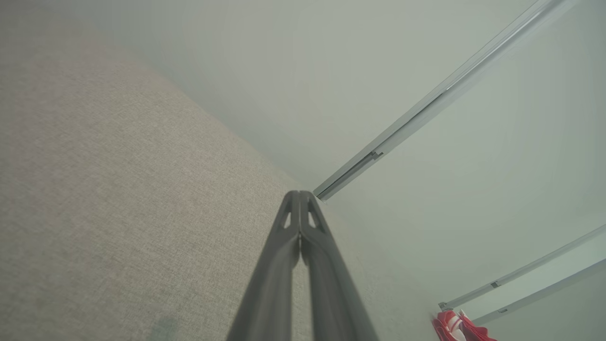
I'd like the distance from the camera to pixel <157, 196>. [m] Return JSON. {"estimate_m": 0.202}
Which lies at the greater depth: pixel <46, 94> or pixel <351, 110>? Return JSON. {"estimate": "pixel <351, 110>"}
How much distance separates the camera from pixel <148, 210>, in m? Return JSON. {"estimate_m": 0.188}
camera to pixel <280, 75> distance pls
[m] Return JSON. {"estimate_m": 0.611}
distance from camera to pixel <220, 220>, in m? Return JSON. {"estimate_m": 0.235}
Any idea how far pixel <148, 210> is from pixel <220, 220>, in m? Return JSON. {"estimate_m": 0.066}
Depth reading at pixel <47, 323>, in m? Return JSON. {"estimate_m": 0.111}
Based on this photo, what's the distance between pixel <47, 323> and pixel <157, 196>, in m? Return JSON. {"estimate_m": 0.109}
